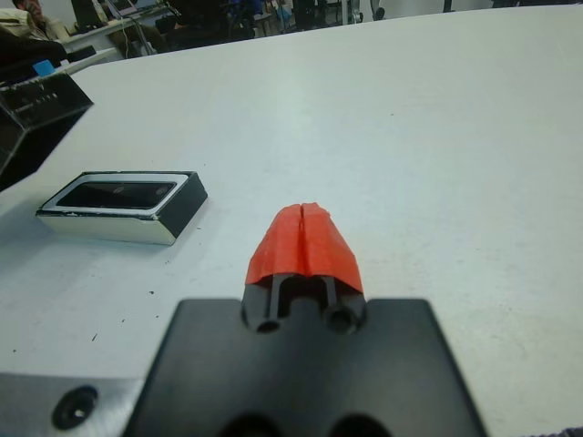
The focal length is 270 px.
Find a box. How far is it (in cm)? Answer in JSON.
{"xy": [140, 207], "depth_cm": 16.1}
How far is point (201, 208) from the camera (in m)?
0.185
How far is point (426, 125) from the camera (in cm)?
20.9
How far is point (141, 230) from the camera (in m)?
0.162
